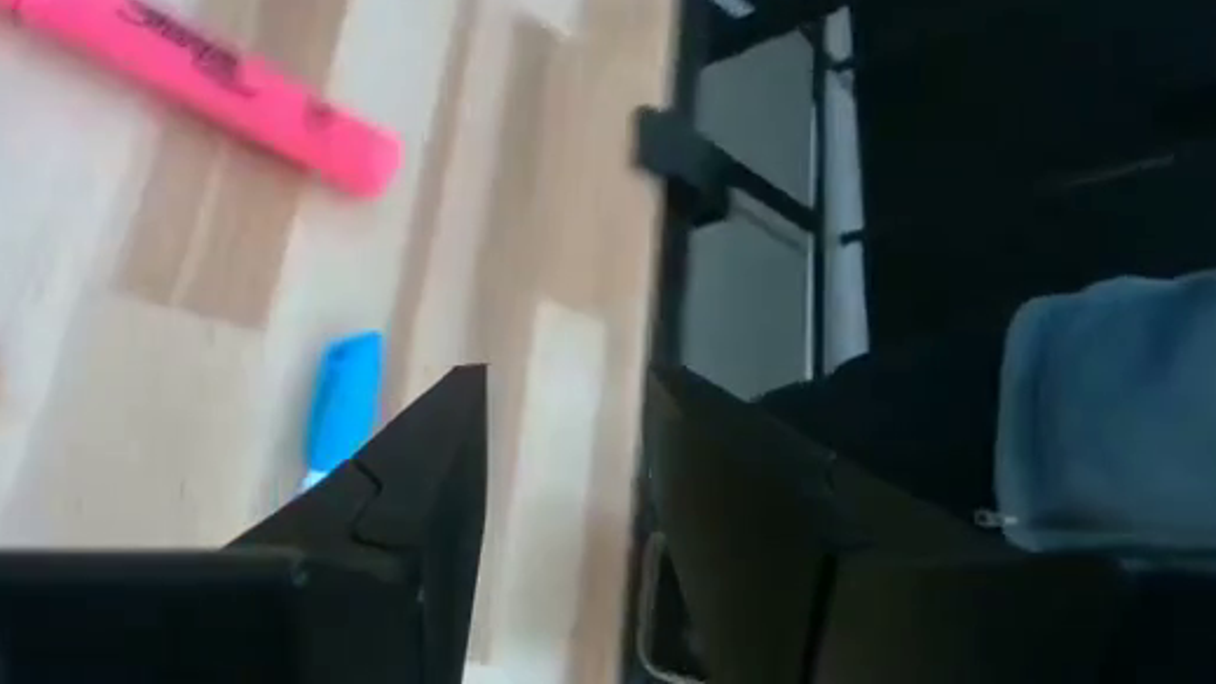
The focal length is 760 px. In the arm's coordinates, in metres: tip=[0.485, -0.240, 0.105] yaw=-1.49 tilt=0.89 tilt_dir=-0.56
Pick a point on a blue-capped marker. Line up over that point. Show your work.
Blue-capped marker: at (345, 401)
Spot straight below the gripper: (292, 455)
Offset right in the picture ≈ 0.011 m
Offset up in the picture ≈ 0.014 m
Picture right, in the arm's axes = (cos(yaw), sin(yaw)) = (cos(-1.49), sin(-1.49)) = (0.081, -0.997)
Picture up, in the arm's axes = (-sin(yaw), cos(yaw)) = (0.997, 0.081)
Move = offset right × picture right + offset up × picture up = 0.011 × (0.081, -0.997) + 0.014 × (0.997, 0.081) = (0.015, -0.010) m
New position = tip + move = (0.485, -0.240) + (0.015, -0.010) = (0.500, -0.250) m
Length of the move = √(0.015² + (-0.010)²) = 0.018 m
Lined up before moving (within 0.02 m)? 0.018 < 0.02, so yes
